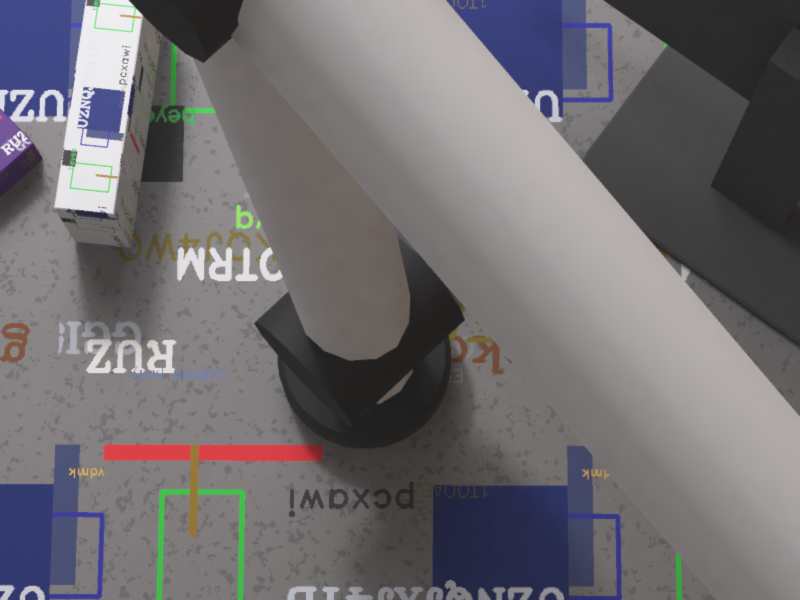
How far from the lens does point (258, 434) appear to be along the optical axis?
1521mm

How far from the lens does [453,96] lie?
2.577 ft

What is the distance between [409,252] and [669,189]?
26.5 centimetres

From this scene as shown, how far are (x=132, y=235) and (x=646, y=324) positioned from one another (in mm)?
804

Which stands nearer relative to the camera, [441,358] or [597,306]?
[597,306]

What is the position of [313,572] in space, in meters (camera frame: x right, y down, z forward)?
(-0.058, 0.182, 1.500)

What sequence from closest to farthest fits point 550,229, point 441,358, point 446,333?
point 550,229
point 446,333
point 441,358

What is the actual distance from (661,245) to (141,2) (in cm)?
76.8

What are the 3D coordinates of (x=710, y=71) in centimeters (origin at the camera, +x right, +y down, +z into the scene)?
(19.8, -14.6, 143.7)

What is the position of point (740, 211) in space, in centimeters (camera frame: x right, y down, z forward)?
(23.3, -6.1, 154.0)

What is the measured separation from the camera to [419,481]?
4.962 ft

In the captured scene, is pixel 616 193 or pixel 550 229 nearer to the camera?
pixel 550 229

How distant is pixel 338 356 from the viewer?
4.406 ft

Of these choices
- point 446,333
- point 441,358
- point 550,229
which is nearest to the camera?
point 550,229

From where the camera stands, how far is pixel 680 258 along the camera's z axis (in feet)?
5.04

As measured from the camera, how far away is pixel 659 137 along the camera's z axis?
5.092ft

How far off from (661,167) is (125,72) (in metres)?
0.37

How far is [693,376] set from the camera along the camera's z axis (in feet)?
2.62

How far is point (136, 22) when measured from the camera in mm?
1489

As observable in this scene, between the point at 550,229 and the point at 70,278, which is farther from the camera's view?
the point at 70,278

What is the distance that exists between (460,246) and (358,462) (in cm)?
73.3

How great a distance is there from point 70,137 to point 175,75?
0.13 metres

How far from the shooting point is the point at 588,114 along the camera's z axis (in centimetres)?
156.7
